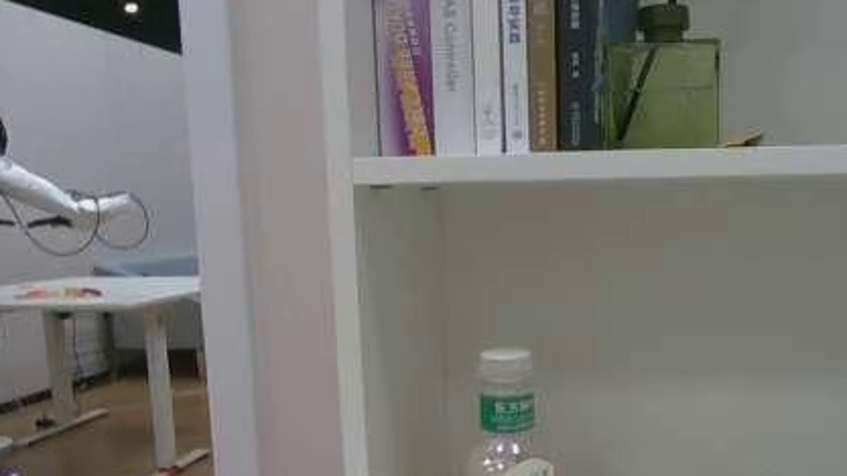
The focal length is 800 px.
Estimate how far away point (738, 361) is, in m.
0.770
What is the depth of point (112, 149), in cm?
507.3
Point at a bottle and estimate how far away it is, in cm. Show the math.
Pixel: (506, 403)
Opposite edges: (473, 454), (523, 460)
Span in the image = sqrt((523 - 473)^2 + (460 - 454)^2) = 50 px
Physical span: about 3.8 cm
Depth = focal length * physical span / span in the image = 800 * 3.8 / 50 = 60.8 cm
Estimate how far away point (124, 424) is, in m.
4.022
